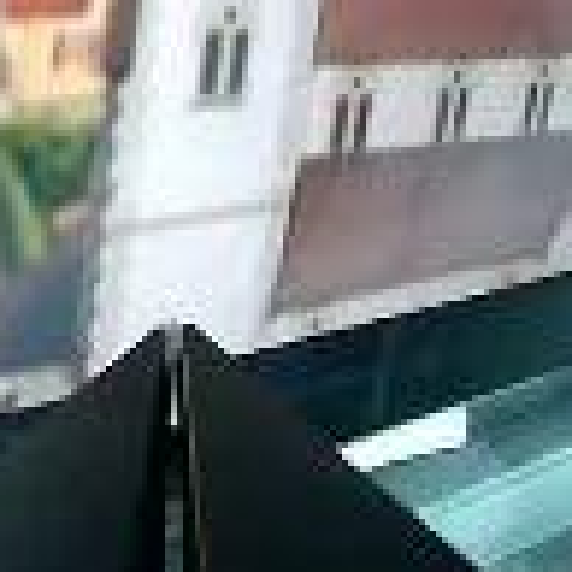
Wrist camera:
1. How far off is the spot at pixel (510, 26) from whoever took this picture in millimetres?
Approximately 455 millimeters
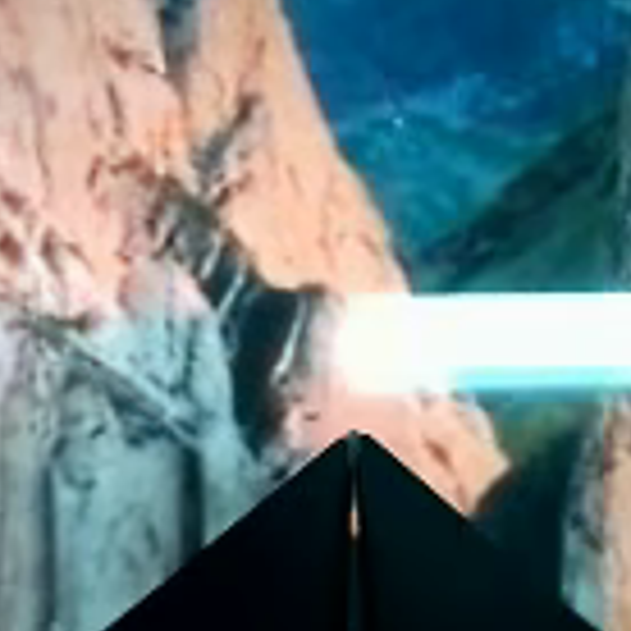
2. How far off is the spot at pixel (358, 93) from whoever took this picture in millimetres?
Approximately 469 millimeters
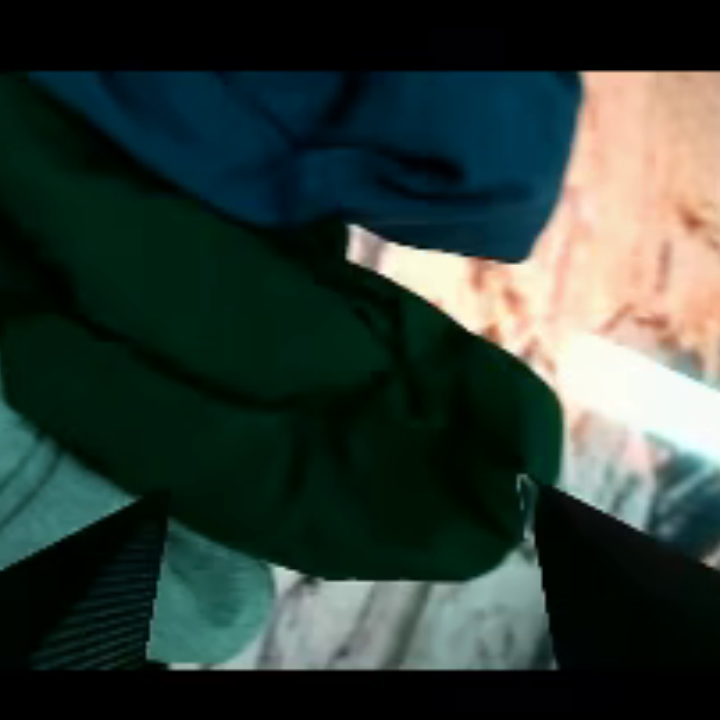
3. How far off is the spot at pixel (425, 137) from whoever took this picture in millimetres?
Approximately 329 millimeters
